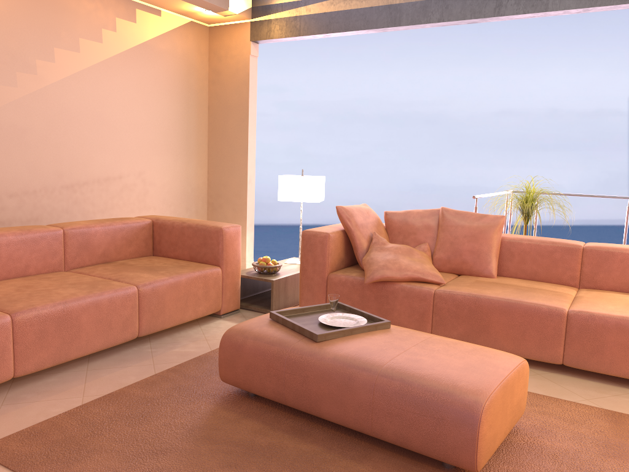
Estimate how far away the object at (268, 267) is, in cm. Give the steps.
Opposite edges: (251, 264), (281, 266)
Actual size ~ 23.4 cm
Apparent size = sqrt((281 - 251)**2 + (266 - 264)**2) = 30 px
Focal length ~ 540 px
Distance = focal length * actual size / apparent size = 540 * 23.4 / 30 = 421.2 cm
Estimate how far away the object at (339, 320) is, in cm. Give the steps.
Opposite edges: (318, 319), (366, 319)
Actual size ~ 23.8 cm
Apparent size = 366 - 318 = 48 px
Distance = focal length * actual size / apparent size = 540 * 23.8 / 48 = 267.8 cm
